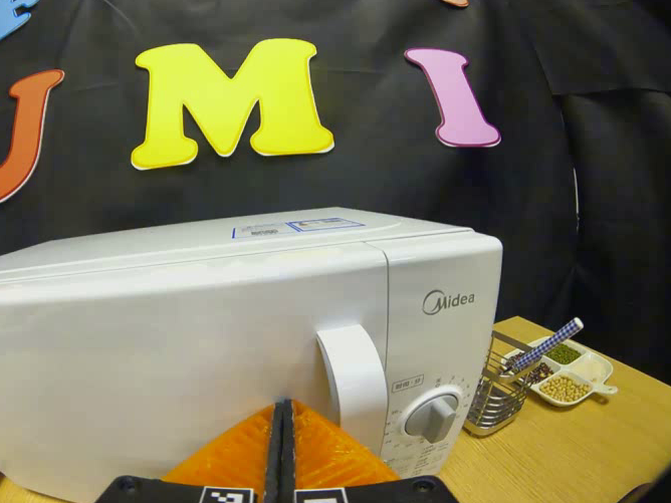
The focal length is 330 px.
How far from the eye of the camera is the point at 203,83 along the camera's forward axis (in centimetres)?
43.8

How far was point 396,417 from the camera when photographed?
15.0cm

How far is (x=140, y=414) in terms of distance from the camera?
0.343 ft

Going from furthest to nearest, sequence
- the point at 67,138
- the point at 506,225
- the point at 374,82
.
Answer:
the point at 506,225 > the point at 374,82 > the point at 67,138

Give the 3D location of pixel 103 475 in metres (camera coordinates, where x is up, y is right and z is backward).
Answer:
(-0.144, -0.124, -0.101)

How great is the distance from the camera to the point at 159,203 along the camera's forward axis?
43.5 cm

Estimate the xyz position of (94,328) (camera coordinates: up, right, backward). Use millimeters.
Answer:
(-33, -91, -94)

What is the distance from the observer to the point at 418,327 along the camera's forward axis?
0.14m

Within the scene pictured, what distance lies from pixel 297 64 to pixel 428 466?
648mm

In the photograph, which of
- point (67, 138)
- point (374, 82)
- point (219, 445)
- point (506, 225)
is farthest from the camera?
point (506, 225)

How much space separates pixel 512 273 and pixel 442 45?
58.8 cm

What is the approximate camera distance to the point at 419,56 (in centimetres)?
53.4

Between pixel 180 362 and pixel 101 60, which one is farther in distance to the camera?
pixel 101 60

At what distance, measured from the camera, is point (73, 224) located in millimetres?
379

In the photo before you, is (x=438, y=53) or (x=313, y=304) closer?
(x=313, y=304)

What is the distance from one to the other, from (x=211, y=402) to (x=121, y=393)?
0.04 meters

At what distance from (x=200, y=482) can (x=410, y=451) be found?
0.14m

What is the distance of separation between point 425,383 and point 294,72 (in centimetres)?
56.0

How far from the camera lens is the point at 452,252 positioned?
14.2 cm

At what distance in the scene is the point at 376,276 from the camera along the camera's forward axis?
0.13 meters

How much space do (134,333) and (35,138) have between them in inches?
21.10

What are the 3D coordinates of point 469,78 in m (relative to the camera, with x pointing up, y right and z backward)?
(0.428, 0.309, -0.570)

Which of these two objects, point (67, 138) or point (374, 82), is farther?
point (374, 82)
